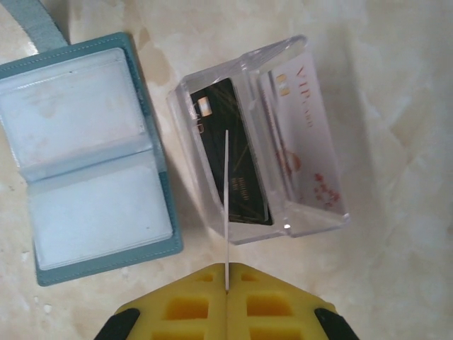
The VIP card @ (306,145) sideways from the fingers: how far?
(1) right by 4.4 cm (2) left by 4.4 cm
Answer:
1
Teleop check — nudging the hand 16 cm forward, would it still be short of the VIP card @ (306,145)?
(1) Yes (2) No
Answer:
2
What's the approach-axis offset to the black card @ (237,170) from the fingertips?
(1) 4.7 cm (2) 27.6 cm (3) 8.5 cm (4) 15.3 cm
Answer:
3
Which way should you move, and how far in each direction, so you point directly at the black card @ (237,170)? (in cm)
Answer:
Right by 0.6 cm and up by 0.0 cm.
